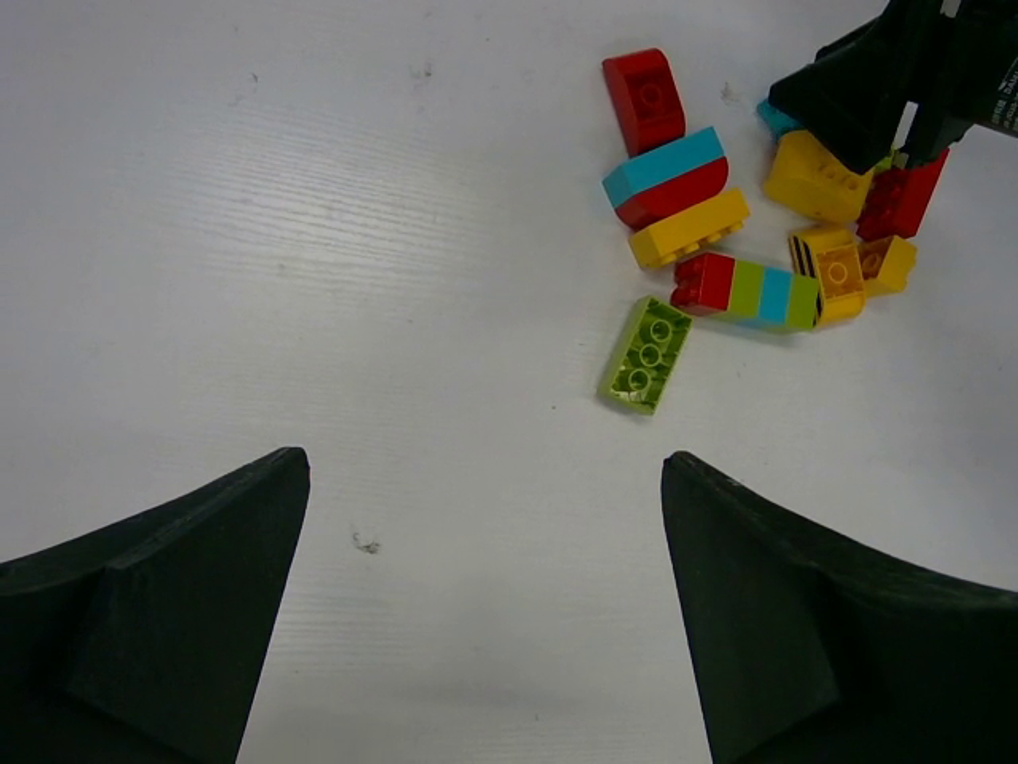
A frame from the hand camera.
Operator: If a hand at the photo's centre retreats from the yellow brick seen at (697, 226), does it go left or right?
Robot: Left
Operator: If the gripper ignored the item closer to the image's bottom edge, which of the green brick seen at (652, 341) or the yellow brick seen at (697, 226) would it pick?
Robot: The yellow brick
